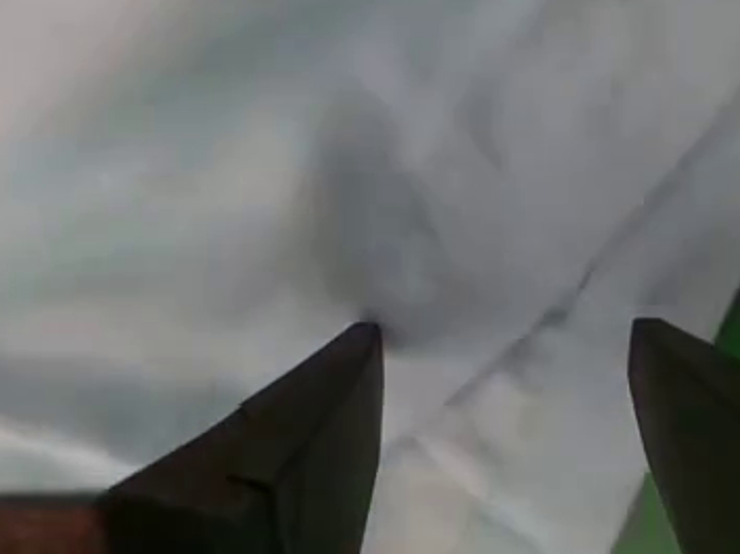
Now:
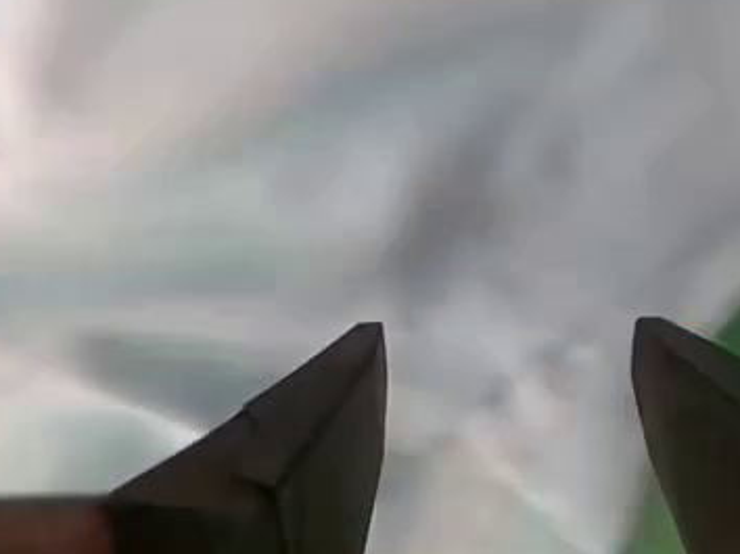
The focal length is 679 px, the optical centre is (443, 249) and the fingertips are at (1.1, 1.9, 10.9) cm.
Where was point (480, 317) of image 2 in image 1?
[431, 314]
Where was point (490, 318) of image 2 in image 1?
[440, 317]
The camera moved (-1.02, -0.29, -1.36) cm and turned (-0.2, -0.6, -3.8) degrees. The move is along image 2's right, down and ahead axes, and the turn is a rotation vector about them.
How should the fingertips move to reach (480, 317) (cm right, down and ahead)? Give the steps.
In image 1: (431, 314)
Lens distortion: small
Without the rotation = (431, 314) rotated by (0.2, 0.6, 3.8) degrees = (434, 311)
Shift in x = 434 - 480 = -46 px
Pixels from centre = 434 - 443 = -9 px
Depth = (focal length * move right - pixels from centre * move ahead) / shift = (679 * (-1.02) - (-9) * (-1.36)) / (-46) = (-692.58 - 12.24) / (-46) = -704.82 / (-46) = 15.3 cm
Right of the camera = (x - centre x) * depth / focal length = (480 - 443) * 15.3 / 679 = 0.8 cm
Down from the camera = (y - centre y) * depth / focal length = (317 - 249) * 15.3 / 679 = 1.5 cm
Offset = (right, down, depth) - fingertips = (0.8, 1.5, 15.3) - (1.1, 1.9, 10.9) = (-0.3, -0.4, 4.4) cm
Between the fingers? no
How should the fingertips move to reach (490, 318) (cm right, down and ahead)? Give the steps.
In image 1: (440, 317)
Lens distortion: small
Without the rotation = (440, 317) rotated by (0.2, 0.6, 3.8) degrees = (443, 314)
Shift in x = 443 - 490 = -47 px
Pixels from centre = 443 - 443 = 0 px
Depth = (focal length * move right - pixels from centre * move ahead) / shift = (679 * (-1.02) - 0 * (-1.36)) / (-47) = (-692.58 - 0) / (-47) = -692.58 / (-47) = 14.7 cm
Right of the camera = (x - centre x) * depth / focal length = (490 - 443) * 14.7 / 679 = 1.0 cm
Down from the camera = (y - centre y) * depth / focal length = (318 - 249) * 14.7 / 679 = 1.5 cm
Offset = (right, down, depth) - fingertips = (1.0, 1.5, 14.7) - (1.1, 1.9, 10.9) = (-0.1, -0.4, 3.8) cm
Between the fingers? no
